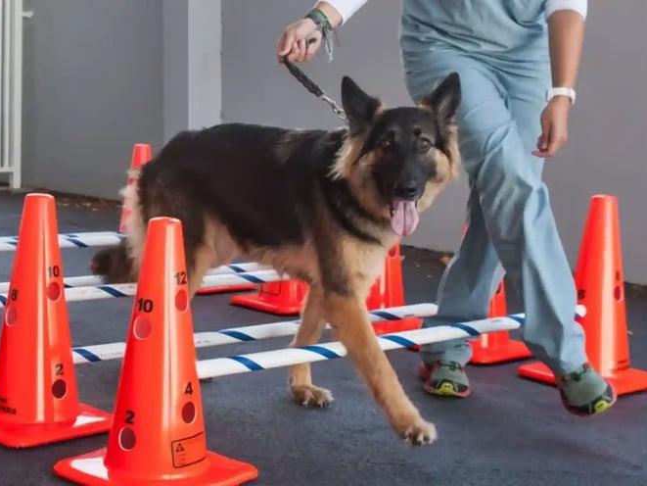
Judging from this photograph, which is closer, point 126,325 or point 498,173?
point 498,173

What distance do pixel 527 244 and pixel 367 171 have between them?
0.52 meters

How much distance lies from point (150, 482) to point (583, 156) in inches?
149

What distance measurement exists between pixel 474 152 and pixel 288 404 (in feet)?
3.29

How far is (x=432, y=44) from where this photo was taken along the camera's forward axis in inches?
125

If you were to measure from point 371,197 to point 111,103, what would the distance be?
6236 mm

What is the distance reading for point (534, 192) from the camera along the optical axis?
2994 millimetres

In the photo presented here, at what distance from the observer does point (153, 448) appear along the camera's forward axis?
2458 mm

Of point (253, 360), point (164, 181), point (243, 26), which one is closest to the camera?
point (253, 360)

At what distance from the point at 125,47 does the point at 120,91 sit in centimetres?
37

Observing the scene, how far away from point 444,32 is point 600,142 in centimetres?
259

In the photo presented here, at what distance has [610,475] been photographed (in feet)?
8.84

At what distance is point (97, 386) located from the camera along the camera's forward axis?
342cm

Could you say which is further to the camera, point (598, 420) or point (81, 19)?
point (81, 19)

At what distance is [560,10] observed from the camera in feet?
9.78

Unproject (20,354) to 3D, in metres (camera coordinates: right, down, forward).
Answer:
(-0.84, 0.31, 2.85)

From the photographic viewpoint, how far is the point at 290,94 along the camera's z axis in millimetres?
7114

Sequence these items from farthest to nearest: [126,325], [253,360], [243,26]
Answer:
[243,26] → [126,325] → [253,360]

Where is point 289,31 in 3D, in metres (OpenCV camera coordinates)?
(-0.10, -0.62, 3.00)

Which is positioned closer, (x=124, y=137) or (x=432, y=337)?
(x=432, y=337)

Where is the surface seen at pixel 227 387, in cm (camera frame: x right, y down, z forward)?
(-33, 49, 348)

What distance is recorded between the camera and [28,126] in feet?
32.3

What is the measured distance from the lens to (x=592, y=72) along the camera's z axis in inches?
217
